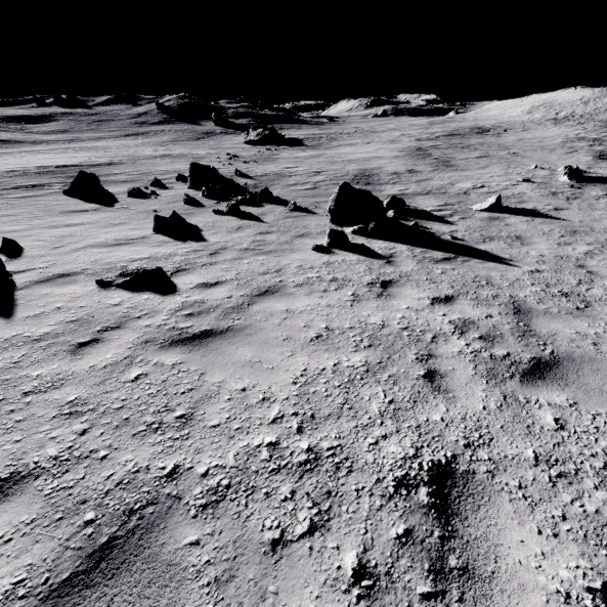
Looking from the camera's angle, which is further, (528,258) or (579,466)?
(528,258)

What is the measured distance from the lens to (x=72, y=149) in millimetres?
37706

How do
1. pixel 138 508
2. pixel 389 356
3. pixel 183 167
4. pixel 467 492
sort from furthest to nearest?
pixel 183 167 > pixel 389 356 > pixel 467 492 > pixel 138 508

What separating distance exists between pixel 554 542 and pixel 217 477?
2.25 m

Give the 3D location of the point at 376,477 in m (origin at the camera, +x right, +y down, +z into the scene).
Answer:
(0.54, 1.30, 2.50)

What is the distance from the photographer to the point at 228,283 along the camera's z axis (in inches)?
240

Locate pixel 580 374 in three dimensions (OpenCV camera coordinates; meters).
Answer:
(3.12, 0.79, 3.74)

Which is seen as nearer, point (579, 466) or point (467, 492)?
point (467, 492)

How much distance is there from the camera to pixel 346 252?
26.3 feet

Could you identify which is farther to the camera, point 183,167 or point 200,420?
point 183,167

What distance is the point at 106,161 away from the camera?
28538 millimetres

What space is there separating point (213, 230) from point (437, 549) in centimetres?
947

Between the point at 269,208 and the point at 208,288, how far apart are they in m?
7.91

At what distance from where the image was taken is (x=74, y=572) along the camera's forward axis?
189 centimetres

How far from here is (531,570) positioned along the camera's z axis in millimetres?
1979

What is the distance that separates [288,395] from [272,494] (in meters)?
1.04

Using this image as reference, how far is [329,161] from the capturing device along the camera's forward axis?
27.0m

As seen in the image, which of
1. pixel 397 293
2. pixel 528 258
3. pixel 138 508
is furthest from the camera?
pixel 528 258

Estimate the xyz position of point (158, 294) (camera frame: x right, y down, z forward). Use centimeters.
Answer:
(-248, -17, 554)

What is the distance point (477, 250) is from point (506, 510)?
7.23 metres

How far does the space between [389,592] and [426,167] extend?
82.9ft

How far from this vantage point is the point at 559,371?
379cm

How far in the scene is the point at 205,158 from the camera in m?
30.3
